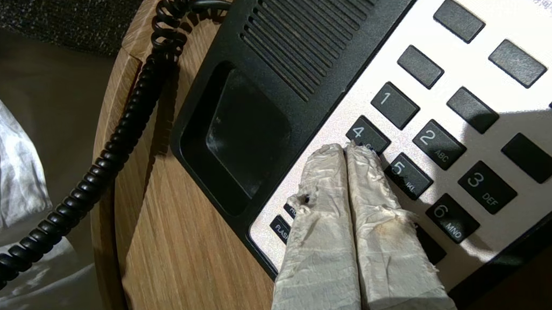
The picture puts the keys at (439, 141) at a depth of 4.5 in.
